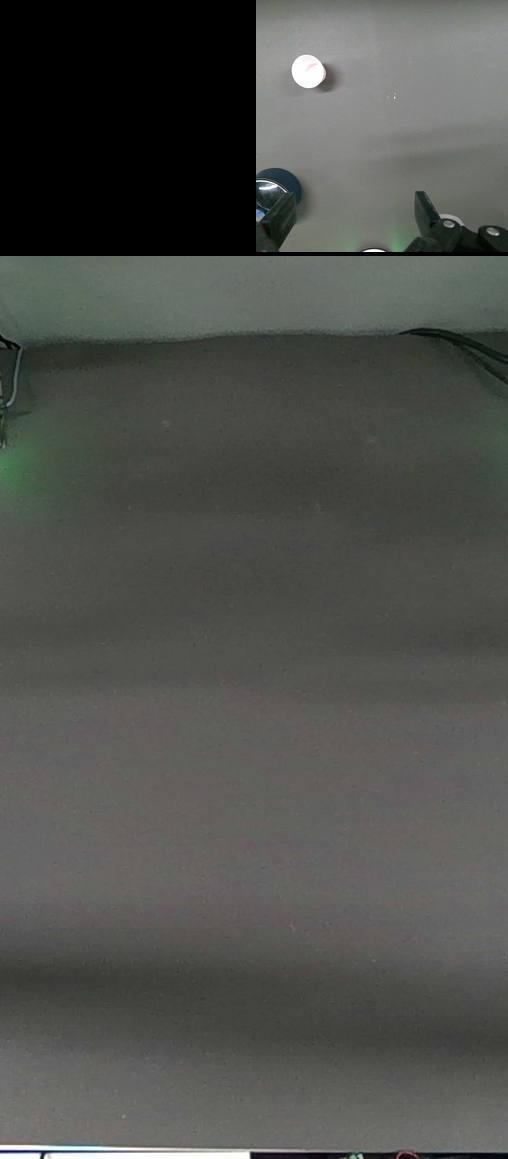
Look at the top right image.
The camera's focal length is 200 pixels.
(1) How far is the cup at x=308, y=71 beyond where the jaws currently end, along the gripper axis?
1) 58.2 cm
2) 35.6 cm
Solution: 2) 35.6 cm
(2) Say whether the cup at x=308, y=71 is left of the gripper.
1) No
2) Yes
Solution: 2) Yes
